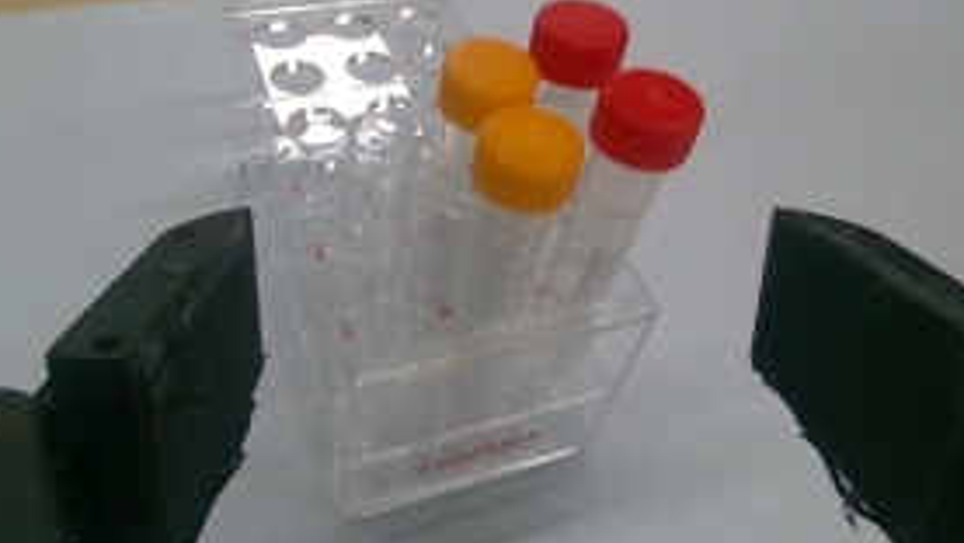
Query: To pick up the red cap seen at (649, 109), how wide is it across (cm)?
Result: approx. 2.0cm
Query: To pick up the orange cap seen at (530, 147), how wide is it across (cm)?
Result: approx. 2.0cm
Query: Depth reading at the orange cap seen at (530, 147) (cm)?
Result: approx. 14.7cm
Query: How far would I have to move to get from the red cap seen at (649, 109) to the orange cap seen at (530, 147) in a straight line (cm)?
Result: approx. 2.4cm
